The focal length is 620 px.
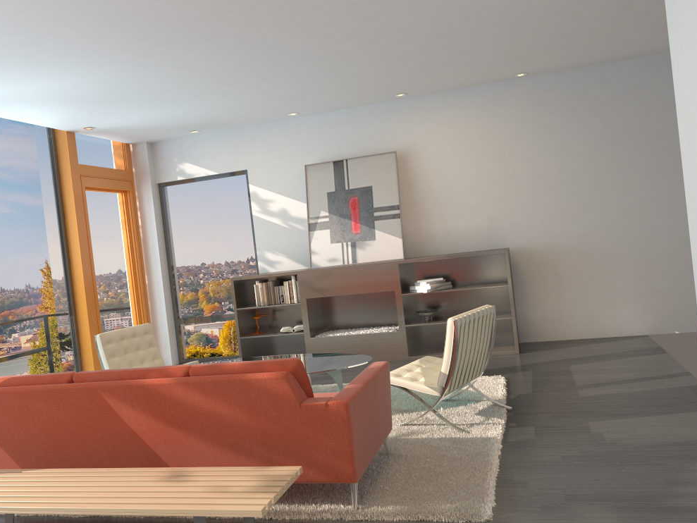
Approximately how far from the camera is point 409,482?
3562 millimetres

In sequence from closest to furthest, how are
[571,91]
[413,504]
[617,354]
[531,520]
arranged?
[531,520]
[413,504]
[617,354]
[571,91]

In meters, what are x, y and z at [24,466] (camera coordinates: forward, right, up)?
(3.76, -1.95, -1.23)

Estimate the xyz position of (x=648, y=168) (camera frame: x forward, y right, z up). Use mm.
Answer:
(7081, 3402, 1050)

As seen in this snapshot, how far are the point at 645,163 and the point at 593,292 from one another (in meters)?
1.59

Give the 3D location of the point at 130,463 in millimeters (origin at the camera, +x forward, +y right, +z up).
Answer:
(3558, -1240, -1146)

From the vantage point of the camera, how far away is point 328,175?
7938mm

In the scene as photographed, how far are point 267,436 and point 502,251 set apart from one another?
14.2ft

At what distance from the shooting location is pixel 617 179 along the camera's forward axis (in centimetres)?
717

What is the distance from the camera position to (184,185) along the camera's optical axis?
877 centimetres

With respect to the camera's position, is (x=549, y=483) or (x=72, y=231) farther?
(x=72, y=231)

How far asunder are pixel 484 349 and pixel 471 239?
3.05 m

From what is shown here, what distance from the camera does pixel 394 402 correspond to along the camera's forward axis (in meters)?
5.26

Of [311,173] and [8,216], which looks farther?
[311,173]

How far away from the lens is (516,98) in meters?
7.42

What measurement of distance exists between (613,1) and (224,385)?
14.3ft

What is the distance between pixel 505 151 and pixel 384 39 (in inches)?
106

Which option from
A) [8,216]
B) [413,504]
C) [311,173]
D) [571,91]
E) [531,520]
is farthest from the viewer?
[311,173]

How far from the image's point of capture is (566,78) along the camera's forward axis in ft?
23.8

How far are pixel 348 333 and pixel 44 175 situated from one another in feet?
13.2

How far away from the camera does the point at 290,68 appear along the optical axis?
5.93m

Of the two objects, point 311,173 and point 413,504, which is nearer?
point 413,504

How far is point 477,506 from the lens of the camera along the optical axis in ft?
10.3
